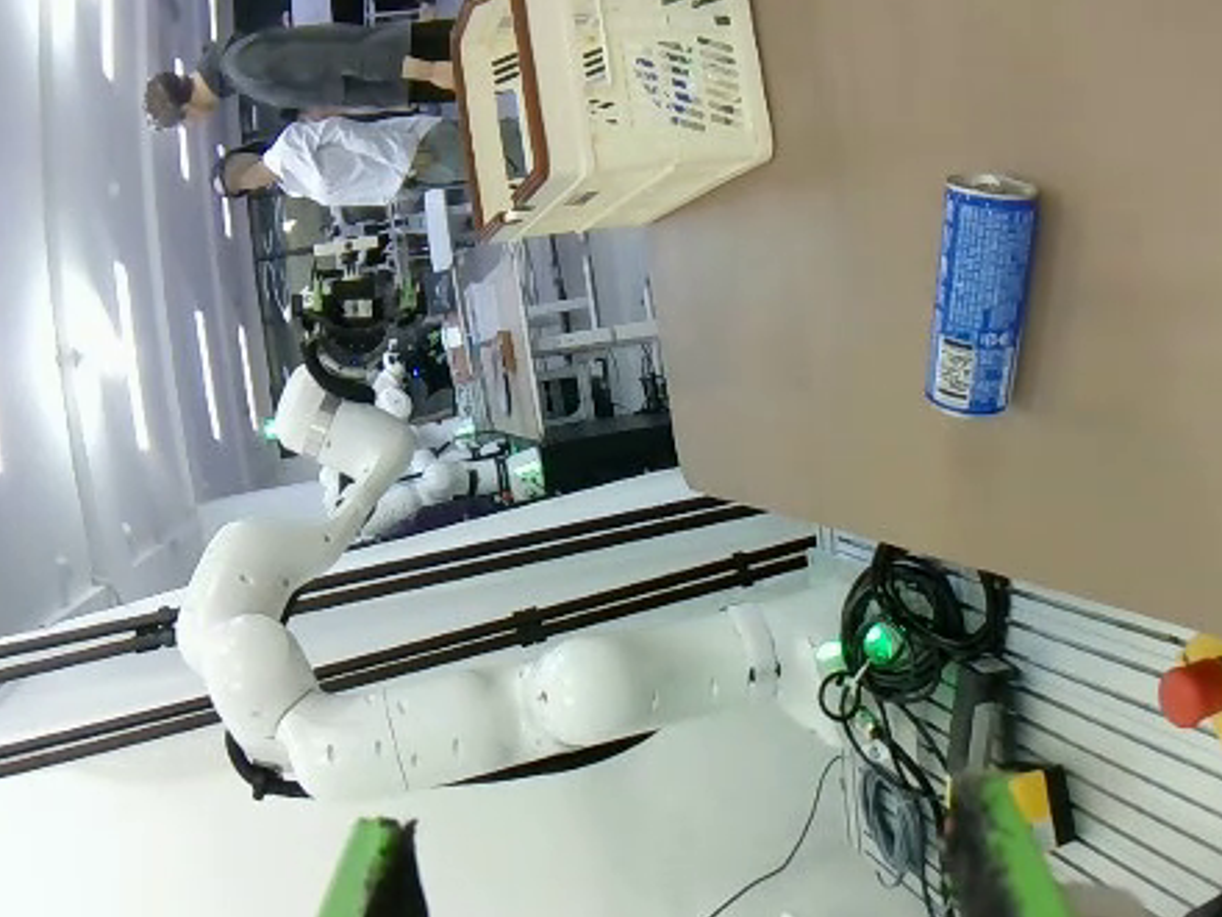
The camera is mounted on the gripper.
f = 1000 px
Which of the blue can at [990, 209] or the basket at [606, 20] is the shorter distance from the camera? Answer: the blue can
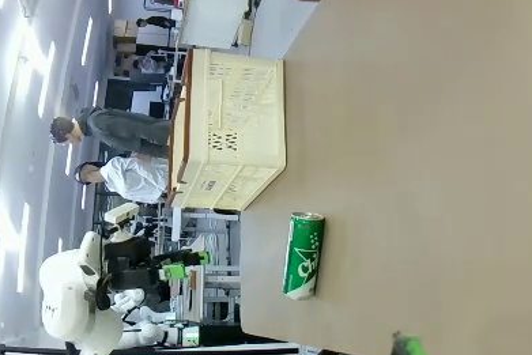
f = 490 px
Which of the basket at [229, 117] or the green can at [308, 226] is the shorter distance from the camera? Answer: the green can
